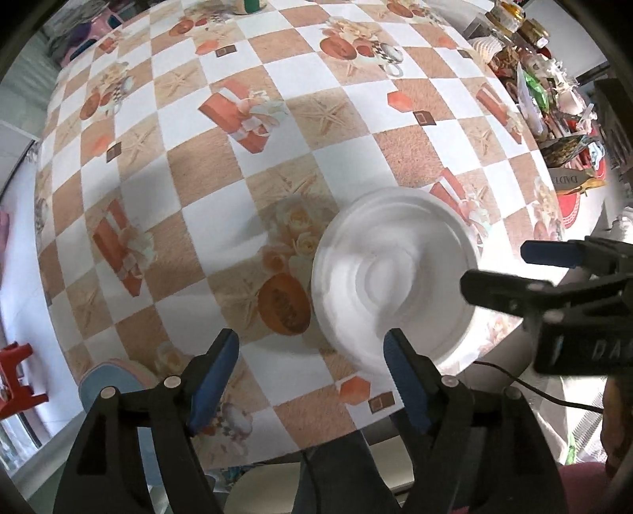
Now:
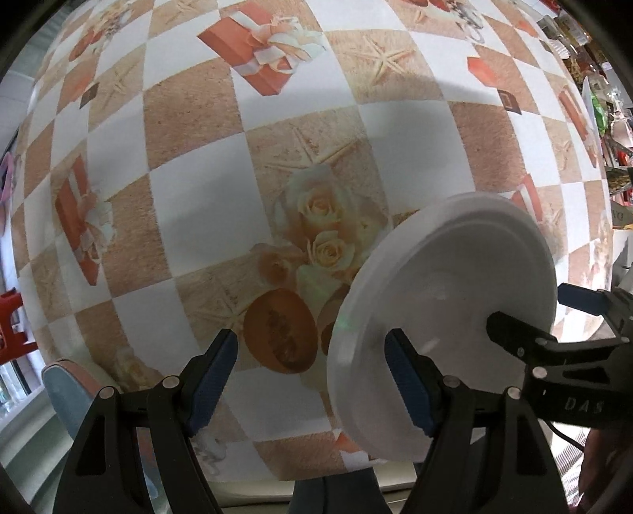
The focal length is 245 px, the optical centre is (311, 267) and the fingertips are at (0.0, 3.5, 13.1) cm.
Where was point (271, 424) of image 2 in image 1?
[286, 385]
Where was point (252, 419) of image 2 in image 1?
[271, 383]
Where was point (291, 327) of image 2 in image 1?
[290, 299]
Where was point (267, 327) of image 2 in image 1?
[274, 301]
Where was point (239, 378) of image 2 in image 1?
[258, 346]
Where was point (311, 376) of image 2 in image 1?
[310, 334]
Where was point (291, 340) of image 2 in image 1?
[291, 308]
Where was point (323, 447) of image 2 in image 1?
[330, 402]
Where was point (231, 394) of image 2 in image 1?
[252, 362]
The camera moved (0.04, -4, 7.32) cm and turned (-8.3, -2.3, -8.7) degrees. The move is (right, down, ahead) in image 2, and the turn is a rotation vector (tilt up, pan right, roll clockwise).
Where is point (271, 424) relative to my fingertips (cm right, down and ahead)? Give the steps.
Same point in image 1: (286, 385)
Lens distortion: too large to triangulate
Depth ≈ 14.9 cm
Right of the camera ≈ -2.9 cm
Down from the camera ≈ 11.5 cm
From the fingertips = (right, down, depth) − fingertips = (-2.9, 11.5, 14.9) − (0.0, 3.5, 13.1) = (-2.9, 8.0, 1.8) cm
Between the fingers? no
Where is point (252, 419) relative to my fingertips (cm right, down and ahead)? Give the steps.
Same point in image 1: (271, 383)
Lens distortion: too large to triangulate
Depth ≈ 14.8 cm
Right of the camera ≈ -4.3 cm
Down from the camera ≈ 11.0 cm
From the fingertips = (right, down, depth) − fingertips = (-4.3, 11.0, 14.8) − (0.0, 3.5, 13.1) = (-4.3, 7.5, 1.7) cm
Between the fingers? no
